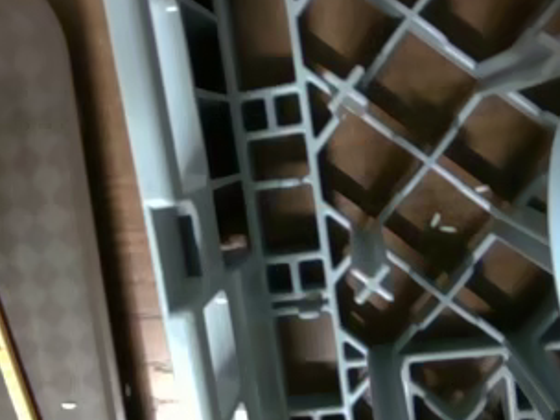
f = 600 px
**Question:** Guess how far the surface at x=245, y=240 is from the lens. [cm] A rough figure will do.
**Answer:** 25 cm

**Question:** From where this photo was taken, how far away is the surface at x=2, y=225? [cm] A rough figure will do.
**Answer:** 27 cm

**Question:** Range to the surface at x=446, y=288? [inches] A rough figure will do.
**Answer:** 9 in

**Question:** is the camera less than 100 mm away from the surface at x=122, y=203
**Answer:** no

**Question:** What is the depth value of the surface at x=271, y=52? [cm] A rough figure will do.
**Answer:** 25 cm

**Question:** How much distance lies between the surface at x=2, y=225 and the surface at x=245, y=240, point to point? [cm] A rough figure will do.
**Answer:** 12 cm

